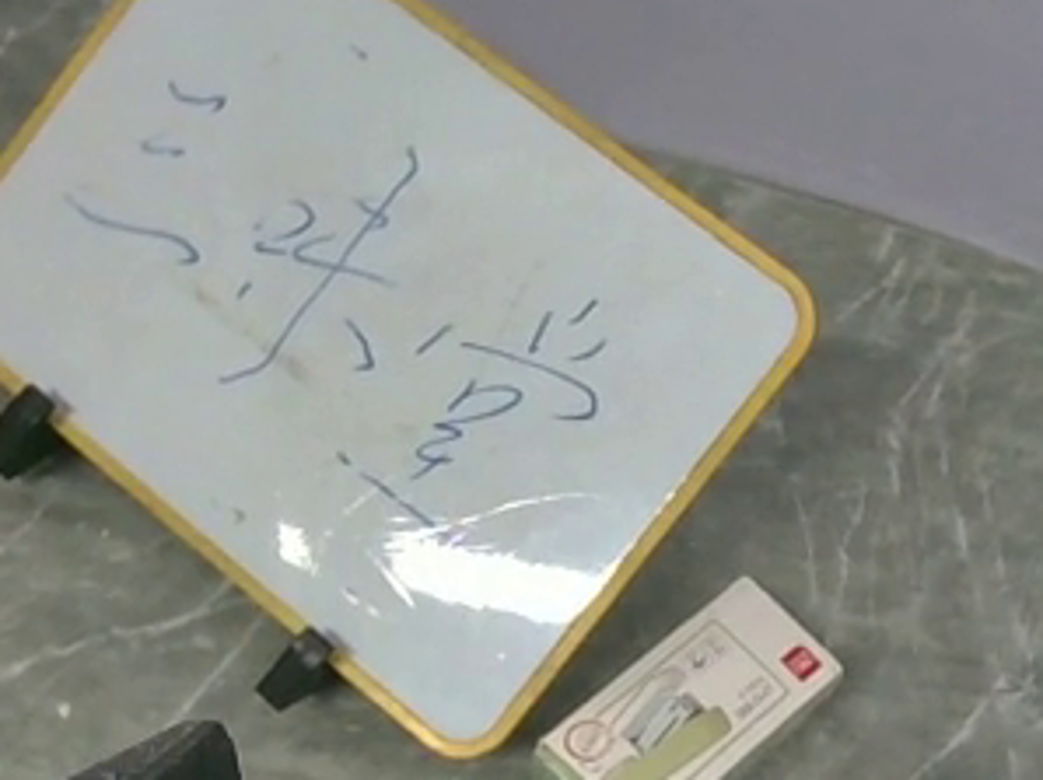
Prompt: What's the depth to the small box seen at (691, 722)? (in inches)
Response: roughly 19.8 in

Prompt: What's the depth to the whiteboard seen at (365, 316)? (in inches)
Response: roughly 20.0 in

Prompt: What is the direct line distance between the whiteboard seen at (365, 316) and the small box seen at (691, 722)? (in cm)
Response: roughly 19.1 cm

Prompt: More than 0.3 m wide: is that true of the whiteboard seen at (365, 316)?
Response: no

